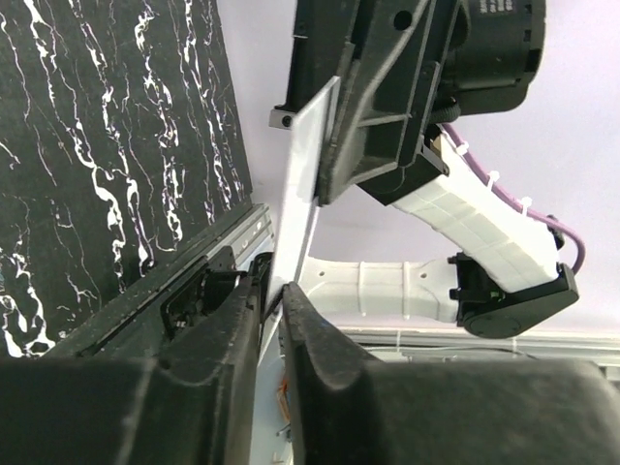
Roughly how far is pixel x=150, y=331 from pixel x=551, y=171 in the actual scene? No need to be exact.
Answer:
25 inches
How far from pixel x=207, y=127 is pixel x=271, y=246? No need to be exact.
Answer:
12 inches
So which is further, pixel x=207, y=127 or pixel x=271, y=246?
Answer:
Pixel x=271, y=246
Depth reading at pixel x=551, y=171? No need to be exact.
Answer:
27 inches
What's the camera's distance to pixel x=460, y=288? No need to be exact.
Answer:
18 inches
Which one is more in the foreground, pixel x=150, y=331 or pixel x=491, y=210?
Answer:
Pixel x=491, y=210
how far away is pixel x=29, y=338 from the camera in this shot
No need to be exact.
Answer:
13 inches
